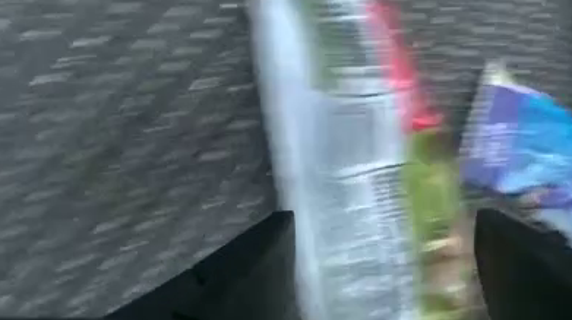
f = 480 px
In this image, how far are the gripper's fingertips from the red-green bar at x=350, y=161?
2.0 cm
